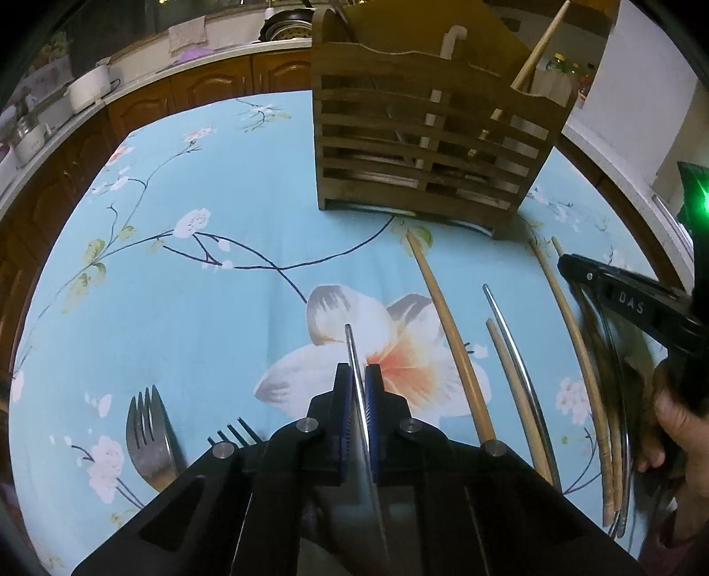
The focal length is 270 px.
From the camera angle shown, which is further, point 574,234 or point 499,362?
point 574,234

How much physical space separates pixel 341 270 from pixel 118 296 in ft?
0.506

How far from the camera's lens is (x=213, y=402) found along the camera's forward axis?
0.368 feet

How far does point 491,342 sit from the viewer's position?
141 millimetres

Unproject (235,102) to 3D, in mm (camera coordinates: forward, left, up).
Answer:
(318, 185, 310)

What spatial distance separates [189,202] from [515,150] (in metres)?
0.239

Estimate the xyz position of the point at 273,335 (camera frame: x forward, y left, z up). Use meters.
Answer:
(0.134, 0.040, -0.017)

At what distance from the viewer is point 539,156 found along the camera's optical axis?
0.126 m

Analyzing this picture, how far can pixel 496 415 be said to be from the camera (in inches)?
4.66

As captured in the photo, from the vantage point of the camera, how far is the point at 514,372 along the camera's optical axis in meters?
0.131

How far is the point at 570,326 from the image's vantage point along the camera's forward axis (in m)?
0.151

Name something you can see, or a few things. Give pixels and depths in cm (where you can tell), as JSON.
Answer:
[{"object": "wooden chopstick", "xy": [539, 47]}, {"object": "blue floral tablecloth", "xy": [200, 310], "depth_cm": 13.7}, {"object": "metal chopstick", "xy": [353, 350], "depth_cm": 13.3}, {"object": "slatted wooden utensil holder", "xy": [426, 146], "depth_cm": 14.0}]

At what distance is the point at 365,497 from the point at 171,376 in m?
0.109

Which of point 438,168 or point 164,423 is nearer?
point 164,423

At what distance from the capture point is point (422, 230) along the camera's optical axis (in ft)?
0.600

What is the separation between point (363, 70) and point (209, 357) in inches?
6.51

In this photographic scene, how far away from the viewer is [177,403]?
0.357 ft

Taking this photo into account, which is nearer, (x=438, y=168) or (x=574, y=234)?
(x=438, y=168)
